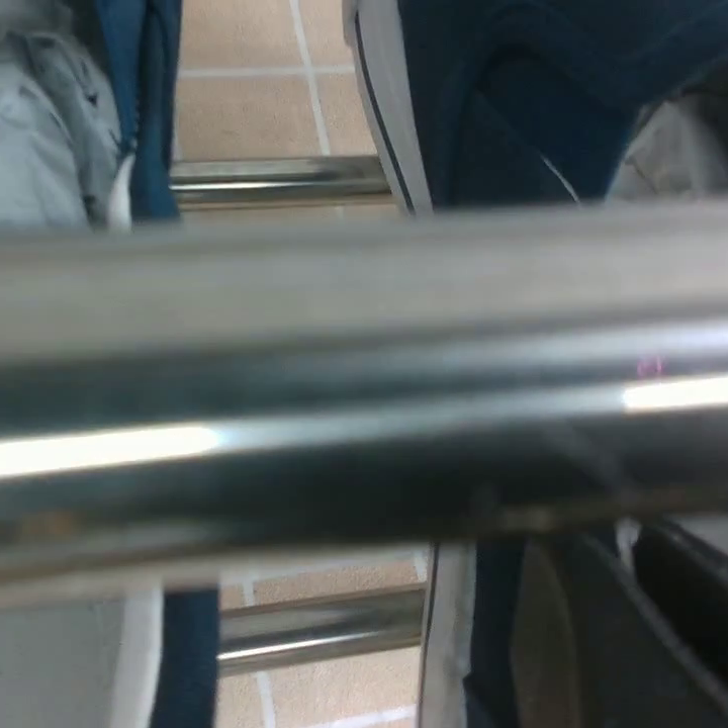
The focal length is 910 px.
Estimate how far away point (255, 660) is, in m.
0.227
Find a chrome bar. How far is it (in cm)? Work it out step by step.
Position in the image: (309, 630)
Edges: (317, 599), (326, 659)
Size in the image = sqrt((326 - 317)^2 + (659 - 599)^2) = 61 px
True size: about 1.5 cm
Depth = focal length * true size / size in the image = 910 * 1.5 / 61 = 22.4 cm
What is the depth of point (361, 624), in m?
0.237
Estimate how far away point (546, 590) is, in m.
0.106
